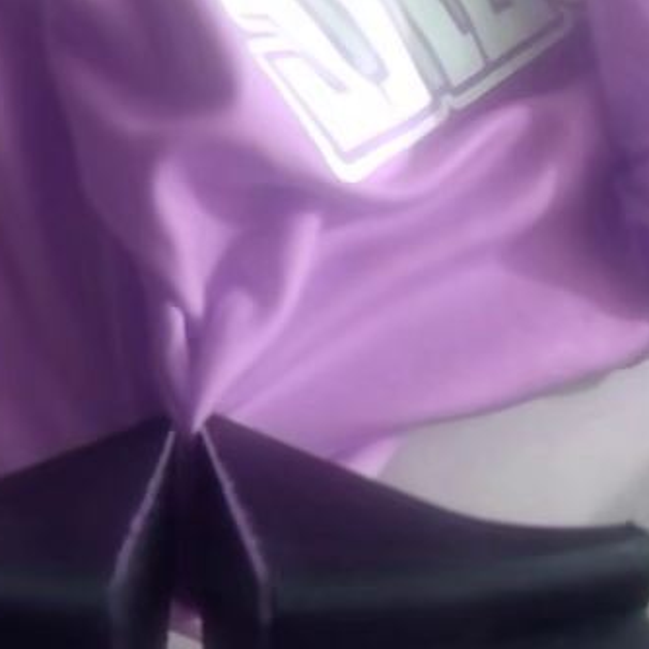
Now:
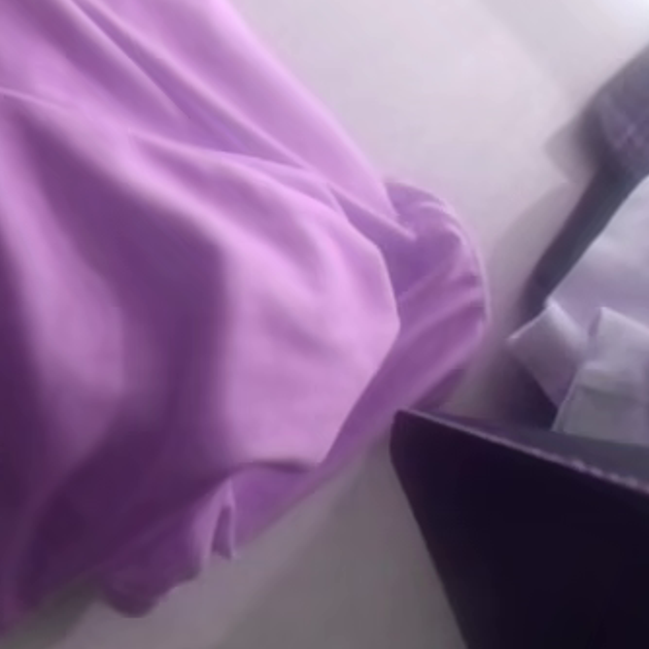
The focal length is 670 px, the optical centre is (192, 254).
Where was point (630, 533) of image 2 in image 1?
on the gripper
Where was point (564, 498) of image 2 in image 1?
on the gripper
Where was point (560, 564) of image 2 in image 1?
on the gripper
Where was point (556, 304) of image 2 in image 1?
out of view
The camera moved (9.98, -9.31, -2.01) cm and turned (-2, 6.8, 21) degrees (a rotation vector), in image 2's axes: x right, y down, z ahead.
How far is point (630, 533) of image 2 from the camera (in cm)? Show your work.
Match in image 1: it moves with the camera, so can't triangulate
Depth ≈ 5.0 cm
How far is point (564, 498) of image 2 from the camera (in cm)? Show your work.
Match in image 1: it moves with the camera, so can't triangulate
Depth ≈ 6.1 cm
